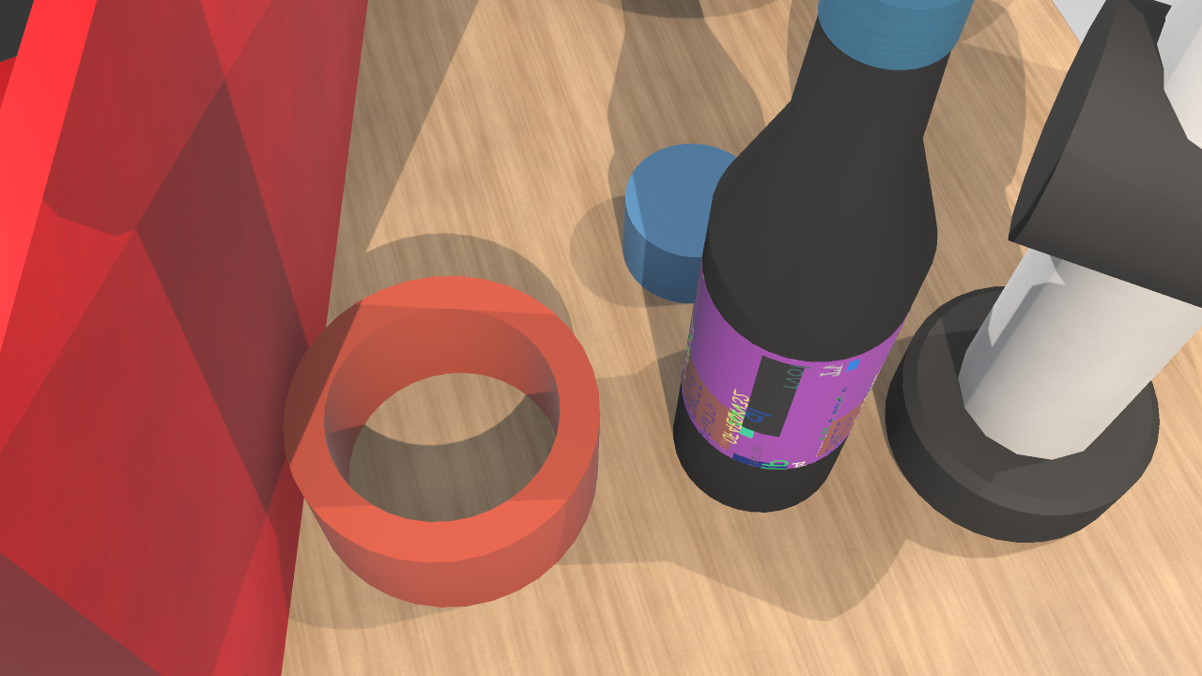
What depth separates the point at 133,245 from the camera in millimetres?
260

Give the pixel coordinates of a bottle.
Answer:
(814, 256)

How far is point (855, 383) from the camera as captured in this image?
1.119 ft

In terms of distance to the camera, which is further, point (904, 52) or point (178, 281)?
point (178, 281)

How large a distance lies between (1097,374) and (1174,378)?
5.11 inches

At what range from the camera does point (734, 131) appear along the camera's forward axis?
0.504 metres

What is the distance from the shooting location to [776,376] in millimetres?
332

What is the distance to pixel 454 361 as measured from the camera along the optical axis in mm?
439

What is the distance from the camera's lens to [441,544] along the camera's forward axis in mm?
365

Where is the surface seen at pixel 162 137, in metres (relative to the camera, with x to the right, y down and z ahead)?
(-0.102, -0.046, 0.277)

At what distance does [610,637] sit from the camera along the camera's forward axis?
400mm

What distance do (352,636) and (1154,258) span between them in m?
0.270

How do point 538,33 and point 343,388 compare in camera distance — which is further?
point 538,33

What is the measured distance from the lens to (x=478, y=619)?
0.403 m

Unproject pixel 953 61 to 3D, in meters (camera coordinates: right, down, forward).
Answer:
(0.155, -0.121, 0.524)

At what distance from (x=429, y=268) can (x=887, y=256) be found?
0.224 m

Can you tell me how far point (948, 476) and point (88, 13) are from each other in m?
0.292
